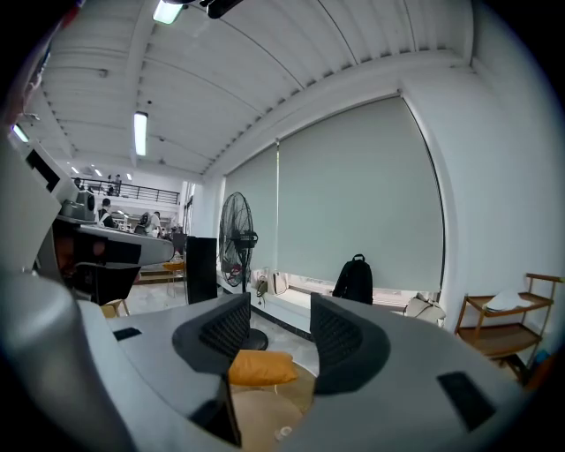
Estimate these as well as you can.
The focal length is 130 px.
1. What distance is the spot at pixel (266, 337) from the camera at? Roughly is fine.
roughly 108 cm
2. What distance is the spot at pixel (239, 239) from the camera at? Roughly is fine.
roughly 102 cm
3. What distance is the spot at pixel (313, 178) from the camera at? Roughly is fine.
roughly 137 cm
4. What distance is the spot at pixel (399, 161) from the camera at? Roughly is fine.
roughly 83 cm
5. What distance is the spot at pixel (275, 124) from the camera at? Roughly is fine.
roughly 156 cm
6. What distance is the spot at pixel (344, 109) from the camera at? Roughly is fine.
roughly 112 cm
